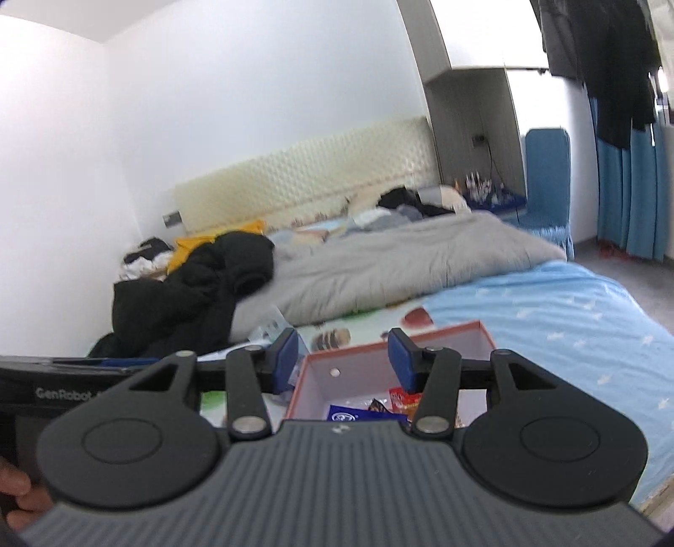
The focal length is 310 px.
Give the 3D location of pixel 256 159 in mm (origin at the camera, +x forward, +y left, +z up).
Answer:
(1932, 568, 662)

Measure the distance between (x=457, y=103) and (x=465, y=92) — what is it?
0.338 feet

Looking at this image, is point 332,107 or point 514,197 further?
point 332,107

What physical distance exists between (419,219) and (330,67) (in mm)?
1284

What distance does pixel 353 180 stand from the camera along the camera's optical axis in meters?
1.978

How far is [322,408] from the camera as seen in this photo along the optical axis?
0.524 m

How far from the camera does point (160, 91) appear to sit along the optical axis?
5.891ft

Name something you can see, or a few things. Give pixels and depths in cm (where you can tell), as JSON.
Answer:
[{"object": "box", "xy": [350, 370], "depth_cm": 52.2}, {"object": "blue packet", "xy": [358, 415]}]

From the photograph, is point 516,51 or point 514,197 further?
point 514,197

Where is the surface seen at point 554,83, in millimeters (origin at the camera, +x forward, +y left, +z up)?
(1380, -1324, 1098)

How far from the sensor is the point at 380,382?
1.723 ft

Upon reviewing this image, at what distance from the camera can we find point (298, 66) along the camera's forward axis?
5.951ft

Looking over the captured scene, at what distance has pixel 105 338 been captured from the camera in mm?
819

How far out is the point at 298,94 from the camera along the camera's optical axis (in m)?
1.874

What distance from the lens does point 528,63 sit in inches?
52.23

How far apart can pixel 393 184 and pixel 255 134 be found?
3.252ft

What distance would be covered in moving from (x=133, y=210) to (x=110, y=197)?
30.3 centimetres

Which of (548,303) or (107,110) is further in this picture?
(107,110)
